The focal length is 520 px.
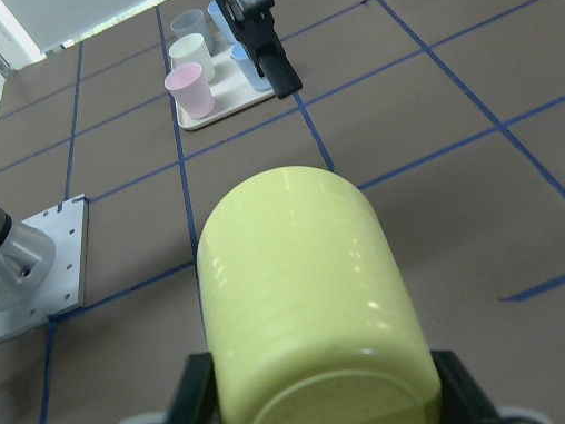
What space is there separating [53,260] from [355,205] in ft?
2.644

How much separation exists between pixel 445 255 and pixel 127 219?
53.1 centimetres

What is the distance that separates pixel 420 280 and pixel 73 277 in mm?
534

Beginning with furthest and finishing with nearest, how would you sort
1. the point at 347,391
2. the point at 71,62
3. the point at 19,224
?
1. the point at 71,62
2. the point at 19,224
3. the point at 347,391

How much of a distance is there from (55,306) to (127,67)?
26.78 inches

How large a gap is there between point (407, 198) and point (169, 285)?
14.29 inches

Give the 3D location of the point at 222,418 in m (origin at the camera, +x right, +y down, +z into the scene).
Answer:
(-0.015, 0.051, 0.129)

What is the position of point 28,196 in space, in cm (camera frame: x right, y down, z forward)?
(-51.4, -3.2, 104.6)

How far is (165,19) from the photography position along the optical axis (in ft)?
4.461

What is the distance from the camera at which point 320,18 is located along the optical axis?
1.088 meters

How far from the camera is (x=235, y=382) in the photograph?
12.5 cm

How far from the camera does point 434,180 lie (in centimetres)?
71.3

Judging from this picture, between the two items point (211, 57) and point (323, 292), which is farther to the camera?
point (211, 57)

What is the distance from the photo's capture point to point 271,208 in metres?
0.162

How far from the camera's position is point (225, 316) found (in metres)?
0.142

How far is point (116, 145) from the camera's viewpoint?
1051 mm

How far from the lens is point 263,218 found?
0.159 metres

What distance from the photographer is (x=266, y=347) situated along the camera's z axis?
0.403 feet

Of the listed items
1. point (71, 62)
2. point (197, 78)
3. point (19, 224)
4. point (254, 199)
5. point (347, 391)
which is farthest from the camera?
point (71, 62)

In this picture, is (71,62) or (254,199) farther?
(71,62)

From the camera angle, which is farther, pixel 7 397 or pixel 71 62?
pixel 71 62

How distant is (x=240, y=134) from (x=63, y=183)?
38.2cm

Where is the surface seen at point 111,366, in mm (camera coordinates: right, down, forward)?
(-230, 209, 707)
